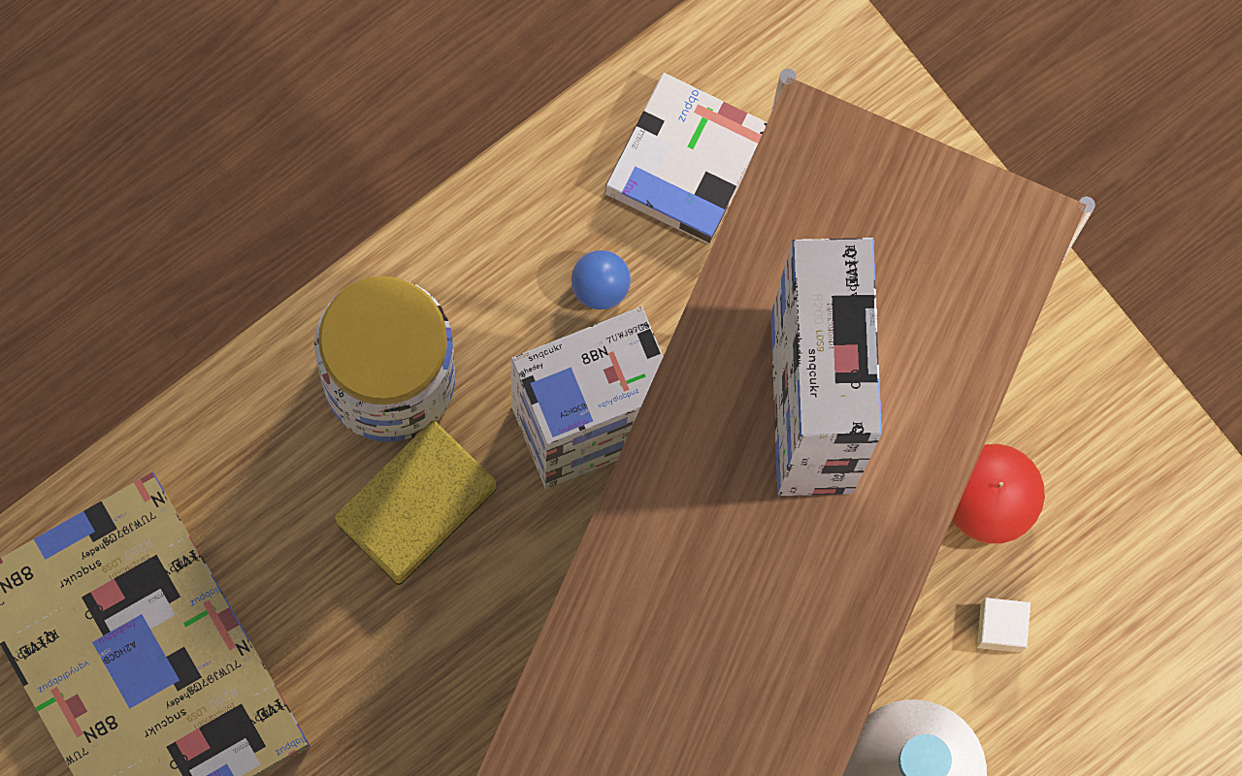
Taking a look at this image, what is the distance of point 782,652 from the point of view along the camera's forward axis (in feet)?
6.607

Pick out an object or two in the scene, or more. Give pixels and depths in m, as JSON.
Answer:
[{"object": "ball", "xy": [601, 279], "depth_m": 2.727}, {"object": "cube", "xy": [1003, 625], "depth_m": 2.700}]

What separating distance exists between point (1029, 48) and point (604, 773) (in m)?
1.892

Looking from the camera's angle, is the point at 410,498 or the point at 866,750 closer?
the point at 866,750

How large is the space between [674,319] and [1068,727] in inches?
14.82

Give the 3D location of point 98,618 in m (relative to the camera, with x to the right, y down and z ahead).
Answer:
(-0.341, 0.151, 2.697)

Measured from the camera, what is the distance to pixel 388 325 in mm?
2622

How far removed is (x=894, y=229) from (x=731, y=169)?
2.323ft

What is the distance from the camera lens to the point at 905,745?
94.57 inches

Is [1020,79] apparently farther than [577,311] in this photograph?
Yes

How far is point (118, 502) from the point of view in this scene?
2711 mm

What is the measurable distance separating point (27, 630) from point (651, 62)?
22.29 inches

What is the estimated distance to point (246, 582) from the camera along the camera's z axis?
272.4cm

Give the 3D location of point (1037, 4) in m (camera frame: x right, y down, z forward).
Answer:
(0.383, -0.353, 3.793)

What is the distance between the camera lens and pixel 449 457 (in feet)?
8.902

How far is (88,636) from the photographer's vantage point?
269.4 cm

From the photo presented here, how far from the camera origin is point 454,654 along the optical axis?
2.718 meters

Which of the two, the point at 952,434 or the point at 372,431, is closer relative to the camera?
the point at 952,434
